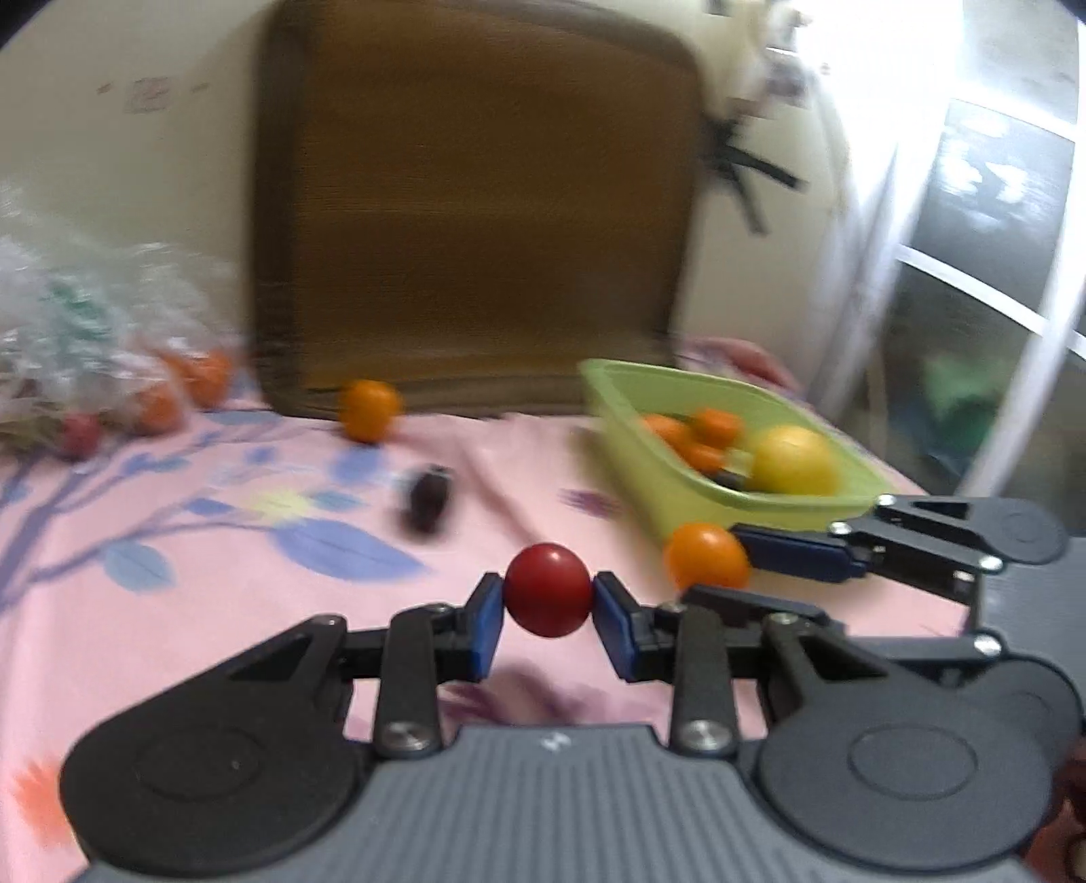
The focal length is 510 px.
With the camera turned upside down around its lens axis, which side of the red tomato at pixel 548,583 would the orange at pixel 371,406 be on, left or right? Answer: right
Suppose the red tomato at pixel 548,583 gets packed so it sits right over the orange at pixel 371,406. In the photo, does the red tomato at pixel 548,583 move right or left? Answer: left
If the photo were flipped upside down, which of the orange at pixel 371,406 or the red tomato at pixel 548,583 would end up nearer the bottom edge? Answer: the orange
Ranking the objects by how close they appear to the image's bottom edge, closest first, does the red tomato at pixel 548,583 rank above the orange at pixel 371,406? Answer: yes
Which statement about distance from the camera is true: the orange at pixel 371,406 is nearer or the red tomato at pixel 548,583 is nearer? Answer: the red tomato is nearer
